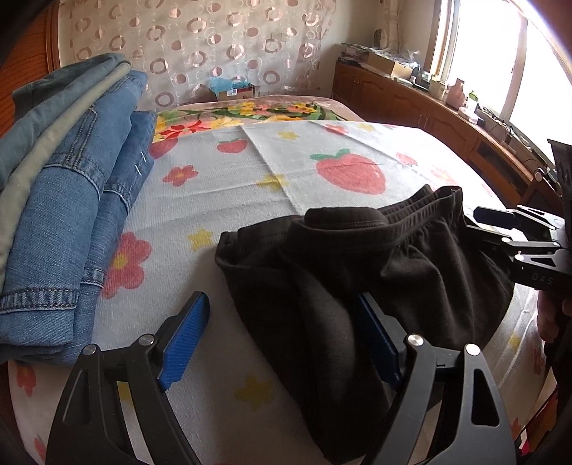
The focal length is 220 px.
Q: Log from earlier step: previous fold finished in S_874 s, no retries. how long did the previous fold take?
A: S_874 s
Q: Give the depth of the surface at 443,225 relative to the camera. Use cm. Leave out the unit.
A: 12.8
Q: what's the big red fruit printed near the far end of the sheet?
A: a strawberry
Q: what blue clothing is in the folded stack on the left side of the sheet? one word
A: jeans
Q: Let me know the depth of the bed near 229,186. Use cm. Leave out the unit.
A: 18.1
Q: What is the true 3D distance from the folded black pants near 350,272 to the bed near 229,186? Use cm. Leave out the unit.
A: 12.7
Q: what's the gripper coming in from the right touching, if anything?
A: It's touching the dark garment in the middle.
